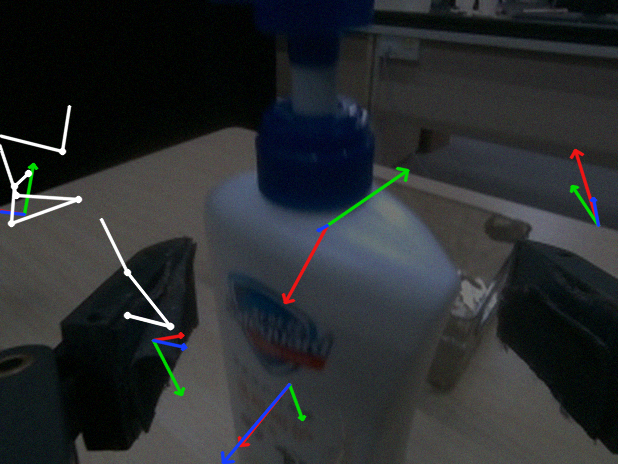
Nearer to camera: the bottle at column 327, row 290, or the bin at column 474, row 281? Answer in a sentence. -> The bottle is closer.
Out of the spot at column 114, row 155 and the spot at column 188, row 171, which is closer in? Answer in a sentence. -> It looks like the spot at column 188, row 171 is nearer.
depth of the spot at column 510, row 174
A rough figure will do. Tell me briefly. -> Roughly 212cm from the viewpoint.
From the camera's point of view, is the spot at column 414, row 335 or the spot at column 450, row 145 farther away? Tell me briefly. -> The spot at column 450, row 145, by depth.
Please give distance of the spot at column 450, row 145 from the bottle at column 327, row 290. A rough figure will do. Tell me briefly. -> 252cm
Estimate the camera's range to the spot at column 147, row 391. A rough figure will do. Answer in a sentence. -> It's 7cm away.
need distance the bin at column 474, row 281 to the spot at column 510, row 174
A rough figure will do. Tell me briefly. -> Somewhere around 194cm.
